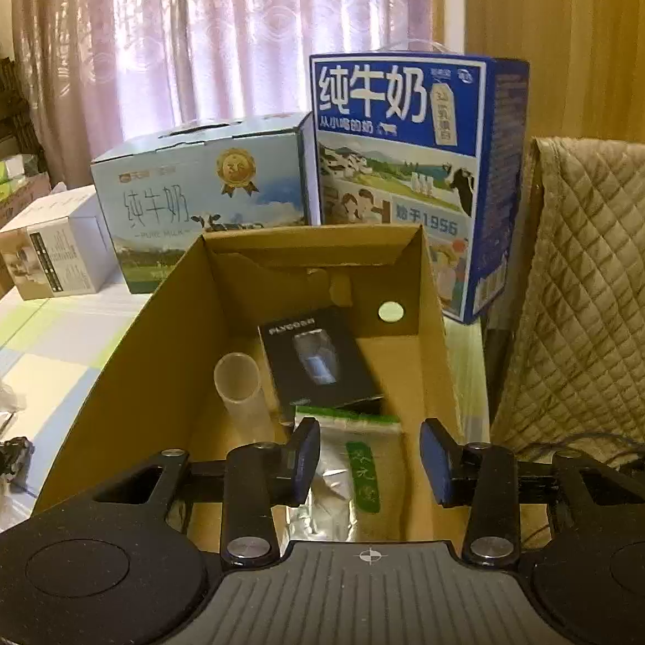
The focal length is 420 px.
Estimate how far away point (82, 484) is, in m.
0.187
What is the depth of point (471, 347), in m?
0.425
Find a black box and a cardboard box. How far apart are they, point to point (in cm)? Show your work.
Black box: pixel (313, 356), depth ≈ 35.3 cm
Cardboard box: pixel (421, 136), depth ≈ 36.2 cm
Offset across the image ≈ 22.8 cm
Depth offset = 36.2 - 35.3 = 0.9 cm
Straight-line distance = sqrt(offset across the image^2 + depth offset^2) = sqrt(22.8^2 + 0.9^2) = 22.8 cm
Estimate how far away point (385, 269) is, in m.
0.382
